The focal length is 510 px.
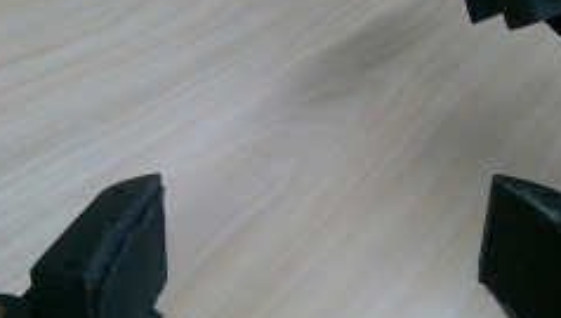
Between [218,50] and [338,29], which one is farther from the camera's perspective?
[338,29]

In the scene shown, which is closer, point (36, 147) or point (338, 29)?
point (36, 147)

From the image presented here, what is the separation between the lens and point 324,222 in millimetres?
288

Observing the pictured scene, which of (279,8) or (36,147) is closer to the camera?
(36,147)

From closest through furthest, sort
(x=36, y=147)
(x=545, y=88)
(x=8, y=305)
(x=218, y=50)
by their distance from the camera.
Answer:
(x=8, y=305) → (x=36, y=147) → (x=218, y=50) → (x=545, y=88)

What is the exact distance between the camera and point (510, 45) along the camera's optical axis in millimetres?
435

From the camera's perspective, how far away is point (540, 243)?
8.2 centimetres

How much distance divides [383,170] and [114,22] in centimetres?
18.6

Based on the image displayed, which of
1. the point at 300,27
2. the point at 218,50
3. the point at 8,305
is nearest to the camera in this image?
the point at 8,305

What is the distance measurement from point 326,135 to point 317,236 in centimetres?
6.9

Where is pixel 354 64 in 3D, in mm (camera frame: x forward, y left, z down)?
(359, -52, -65)

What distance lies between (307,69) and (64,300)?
0.288m

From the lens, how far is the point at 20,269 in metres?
0.222

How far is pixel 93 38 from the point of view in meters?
0.296

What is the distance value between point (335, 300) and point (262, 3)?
206 millimetres

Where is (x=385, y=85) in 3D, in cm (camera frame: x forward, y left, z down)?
(35.9, -7.3, -5.1)

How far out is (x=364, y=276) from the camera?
0.280m

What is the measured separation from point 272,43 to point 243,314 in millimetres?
180

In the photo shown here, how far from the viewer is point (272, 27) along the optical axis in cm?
34.9

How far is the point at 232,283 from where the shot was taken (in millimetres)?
252

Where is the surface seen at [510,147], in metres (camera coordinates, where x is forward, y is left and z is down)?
(0.373, -0.168, -0.008)

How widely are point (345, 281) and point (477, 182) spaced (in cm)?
13.0

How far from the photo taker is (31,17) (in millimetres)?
288
